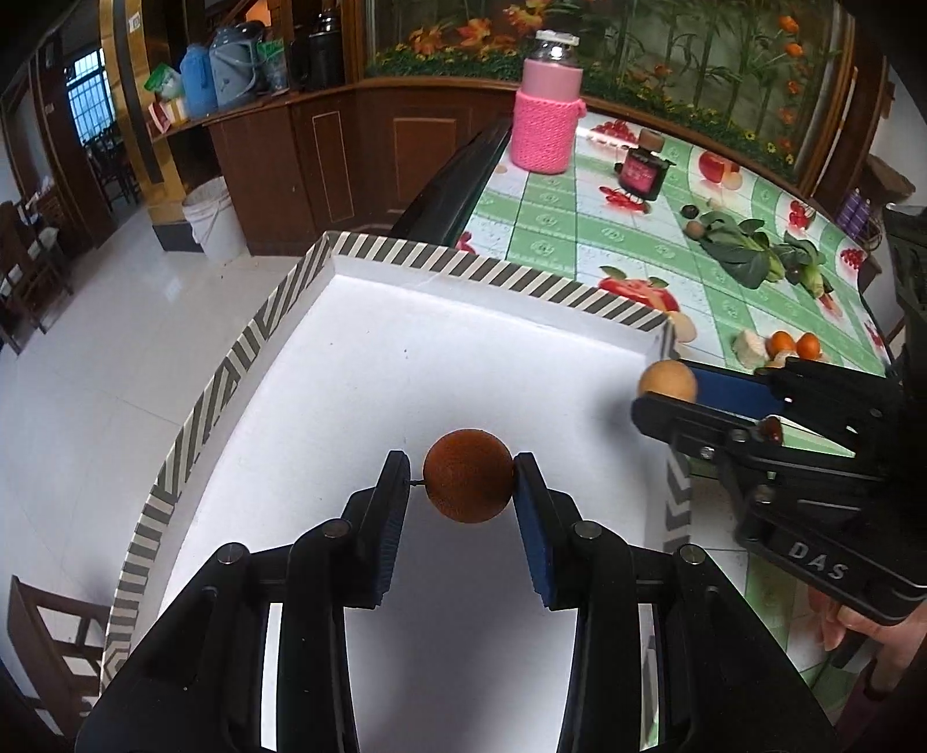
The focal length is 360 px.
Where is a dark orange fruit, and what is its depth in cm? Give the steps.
Position in the image: (468, 466)
Endpoints: (468, 429), (468, 523)
Size in the image = 523 - 429 = 94 px
Actual size ≈ 3.0 cm
Depth = focal length * actual size / size in the image = 360 * 3.0 / 94 = 11.5 cm
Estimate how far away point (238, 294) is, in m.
1.299
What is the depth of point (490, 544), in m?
0.146
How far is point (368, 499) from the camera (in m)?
0.093
